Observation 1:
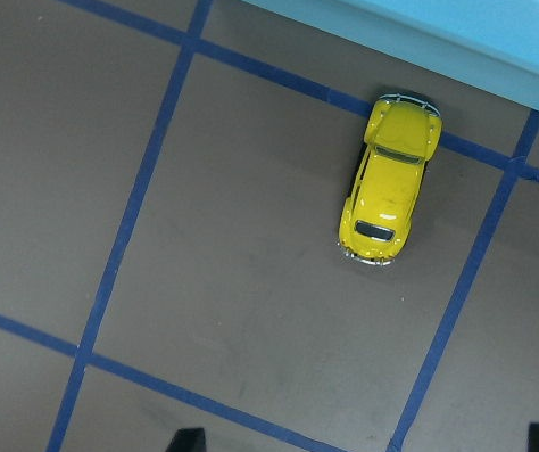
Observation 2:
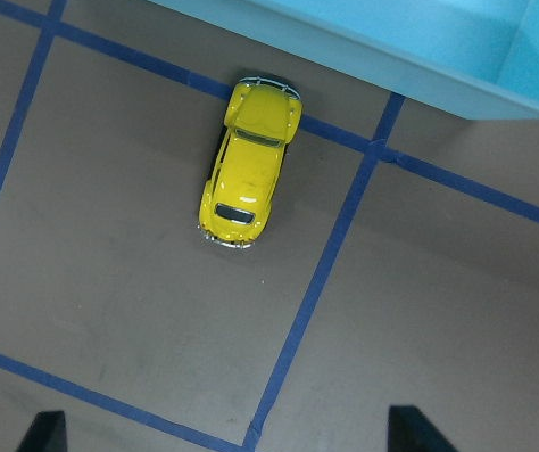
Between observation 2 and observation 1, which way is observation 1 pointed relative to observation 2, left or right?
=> left
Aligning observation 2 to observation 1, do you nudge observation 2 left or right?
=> right
